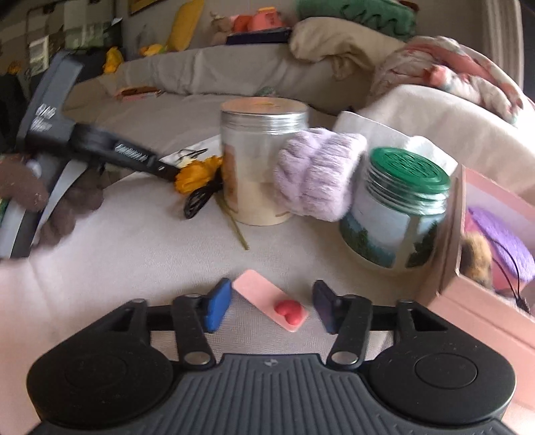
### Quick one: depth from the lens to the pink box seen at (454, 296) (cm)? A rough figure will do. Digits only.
10

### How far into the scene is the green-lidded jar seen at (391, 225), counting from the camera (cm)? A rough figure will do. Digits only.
15

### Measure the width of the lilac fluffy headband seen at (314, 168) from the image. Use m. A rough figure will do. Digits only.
0.05

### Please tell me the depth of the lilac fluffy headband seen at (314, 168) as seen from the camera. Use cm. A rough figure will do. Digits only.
16

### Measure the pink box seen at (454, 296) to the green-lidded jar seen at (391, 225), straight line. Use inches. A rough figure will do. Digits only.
3

